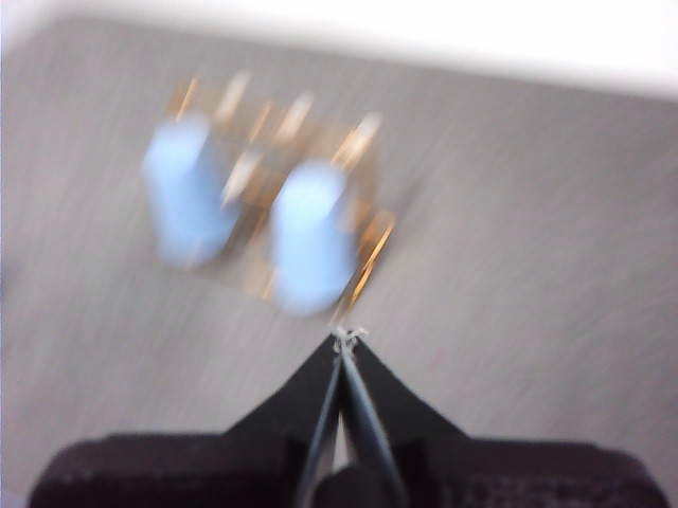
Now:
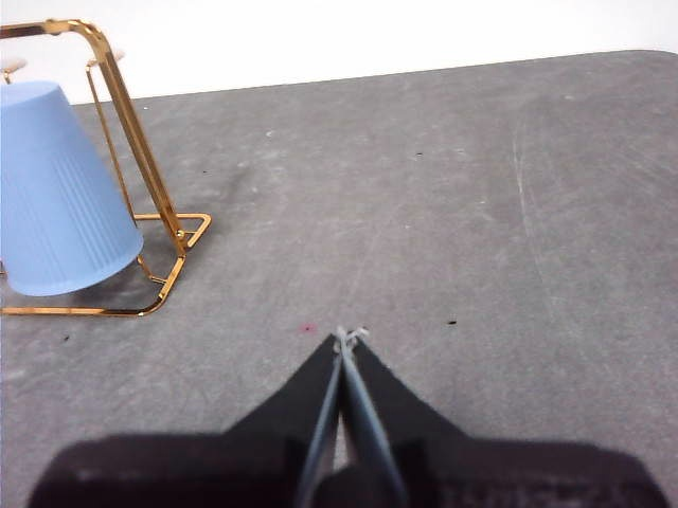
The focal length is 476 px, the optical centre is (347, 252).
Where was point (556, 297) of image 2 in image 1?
[600, 391]
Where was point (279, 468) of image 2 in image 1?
on the gripper
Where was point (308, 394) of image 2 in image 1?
on the gripper
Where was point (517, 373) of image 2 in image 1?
[554, 435]
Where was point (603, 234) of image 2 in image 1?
[657, 349]
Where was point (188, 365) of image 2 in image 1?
hidden
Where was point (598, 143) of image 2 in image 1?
out of view
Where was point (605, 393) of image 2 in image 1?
hidden
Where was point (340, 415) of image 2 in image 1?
on the gripper
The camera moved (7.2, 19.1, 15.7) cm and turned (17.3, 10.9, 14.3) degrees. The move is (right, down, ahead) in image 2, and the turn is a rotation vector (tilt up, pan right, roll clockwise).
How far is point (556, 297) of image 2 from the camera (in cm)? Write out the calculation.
In image 1: (600, 391)
Lens distortion: small
With the camera's turn undone = (600, 391) rotated by (-17.3, -10.9, -14.3) degrees = (560, 482)
Shift in y = 482 - 297 = 185 px
Pixels from centre = 482 - 252 = 230 px
Depth = (focal length * move down - pixels from centre * move ahead) / shift = (476 * 19.1 - 230 * 15.7) / 185 = (9091.6 - 3611) / 185 = 5480.6 / 185 = 29.6 cm
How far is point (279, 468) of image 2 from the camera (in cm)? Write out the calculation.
In image 1: it moves with the camera, so can't triangulate
Estimated depth ≈ 5.3 cm
